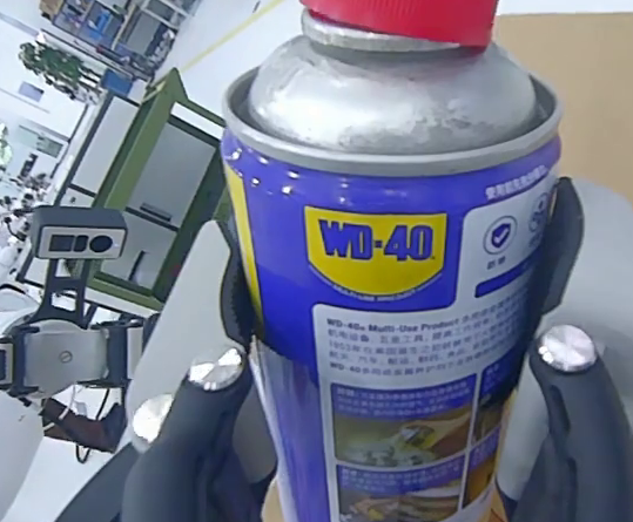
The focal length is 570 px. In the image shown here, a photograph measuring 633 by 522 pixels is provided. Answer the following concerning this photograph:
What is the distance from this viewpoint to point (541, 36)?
0.320 metres

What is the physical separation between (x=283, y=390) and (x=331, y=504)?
3.2 cm

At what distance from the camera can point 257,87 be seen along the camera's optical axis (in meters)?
0.096

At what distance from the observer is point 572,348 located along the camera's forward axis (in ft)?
0.255

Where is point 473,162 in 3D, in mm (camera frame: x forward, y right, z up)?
(80, 23, 14)

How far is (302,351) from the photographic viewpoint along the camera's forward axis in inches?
4.08

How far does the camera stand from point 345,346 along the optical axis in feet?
0.323

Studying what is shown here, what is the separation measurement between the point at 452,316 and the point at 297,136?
0.127 feet

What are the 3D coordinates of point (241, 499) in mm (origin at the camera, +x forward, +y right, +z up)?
(90, -11, -37)

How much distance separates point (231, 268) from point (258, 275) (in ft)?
0.034

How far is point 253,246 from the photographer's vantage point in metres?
0.101

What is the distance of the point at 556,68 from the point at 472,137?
27.0cm

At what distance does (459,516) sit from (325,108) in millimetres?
96

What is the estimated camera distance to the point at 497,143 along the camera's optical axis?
84 millimetres

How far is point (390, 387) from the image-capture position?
0.331 feet

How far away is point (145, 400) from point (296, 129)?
4.8 centimetres

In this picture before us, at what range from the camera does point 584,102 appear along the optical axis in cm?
28.6

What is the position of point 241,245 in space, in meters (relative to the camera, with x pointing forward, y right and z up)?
(0.108, -0.014, 0.003)
